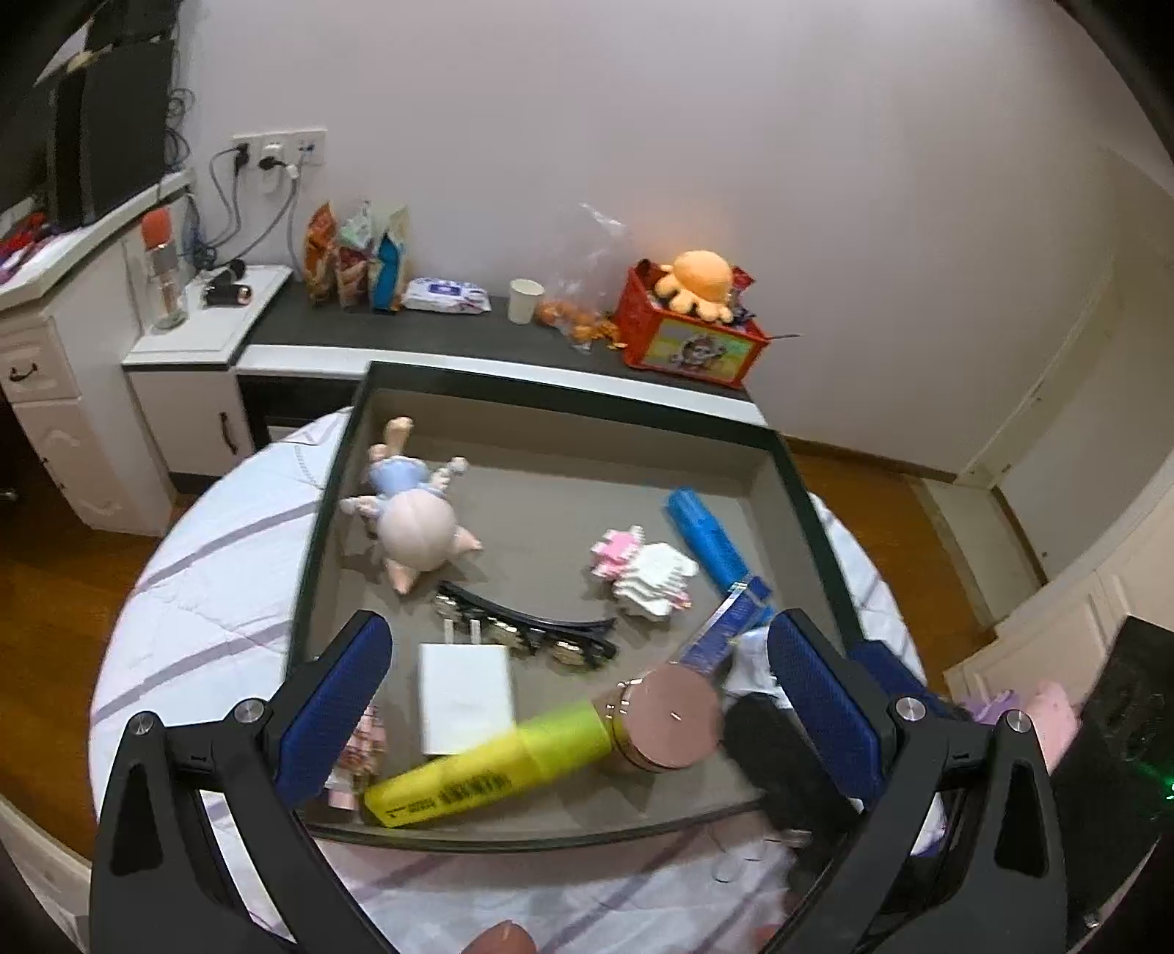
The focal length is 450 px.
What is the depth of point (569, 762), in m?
0.149
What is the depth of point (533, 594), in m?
0.236
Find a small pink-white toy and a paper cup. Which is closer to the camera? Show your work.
Small pink-white toy: pixel (650, 577), depth ≈ 23.0 cm
Paper cup: pixel (523, 293), depth ≈ 94.2 cm
Comparison: 23.0 < 94.2
Closer: small pink-white toy
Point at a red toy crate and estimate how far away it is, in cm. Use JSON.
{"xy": [662, 339], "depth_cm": 96.4}
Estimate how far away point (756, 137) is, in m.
0.773
